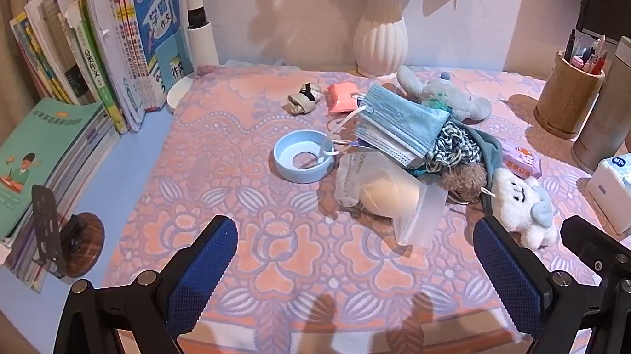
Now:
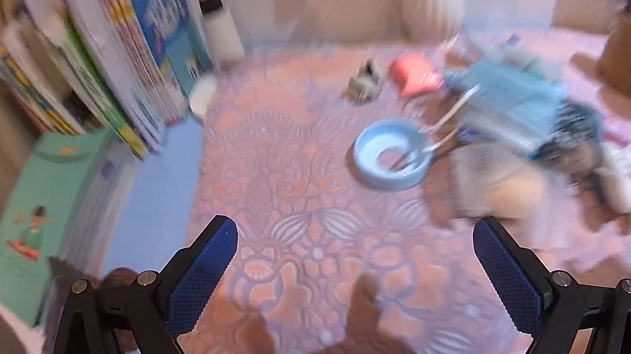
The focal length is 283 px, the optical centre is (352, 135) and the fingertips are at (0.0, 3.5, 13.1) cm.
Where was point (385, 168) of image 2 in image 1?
[297, 165]
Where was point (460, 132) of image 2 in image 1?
[355, 142]
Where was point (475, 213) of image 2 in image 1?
[352, 207]
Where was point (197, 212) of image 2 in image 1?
[153, 175]
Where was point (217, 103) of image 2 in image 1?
[187, 100]
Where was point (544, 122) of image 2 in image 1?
[421, 140]
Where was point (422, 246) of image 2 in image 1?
[307, 226]
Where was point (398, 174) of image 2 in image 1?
[302, 170]
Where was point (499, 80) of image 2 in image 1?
[388, 100]
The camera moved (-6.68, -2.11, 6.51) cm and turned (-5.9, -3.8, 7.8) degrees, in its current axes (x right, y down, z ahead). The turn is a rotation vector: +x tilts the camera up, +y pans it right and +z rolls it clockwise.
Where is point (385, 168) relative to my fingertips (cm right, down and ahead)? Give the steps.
Same point in image 1: (297, 165)
Lens distortion: small
With the camera's turn undone = (297, 165) rotated by (5.9, 3.8, -7.8) degrees = (319, 141)
Disparity in x = 319 - 385 = -66 px
Pixels from centre = 319 - 352 = -33 px
Depth = (focal length * move right - pixels from centre * move ahead) / disparity = (283 * (-6.68) - (-33) * 6.51) / (-66) = (-1890.44 - (-214.83)) / (-66) = -1675.61 / (-66) = 25.4 cm
Right of the camera = (x - centre x) * depth / focal length = (385 - 352) * 25.4 / 283 = 3.0 cm
Down from the camera = (y - centre y) * depth / focal length = (168 - 135) * 25.4 / 283 = 3.0 cm
From the fingertips = (right, down, depth) - fingertips = (3.0, 3.0, 25.4) - (0.0, 3.5, 13.1) = (3.0, -0.5, 12.3) cm
Is that point where the fingertips would close? no
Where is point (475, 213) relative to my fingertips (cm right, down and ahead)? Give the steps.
Same point in image 1: (352, 207)
Lens distortion: too large to triangulate
Depth ≈ 19.1 cm
Right of the camera ≈ 9.2 cm
Down from the camera ≈ 5.8 cm
From the fingertips = (right, down, depth) - fingertips = (9.2, 5.8, 19.1) - (0.0, 3.5, 13.1) = (9.2, 2.3, 6.0) cm
Is that point where the fingertips would close? no
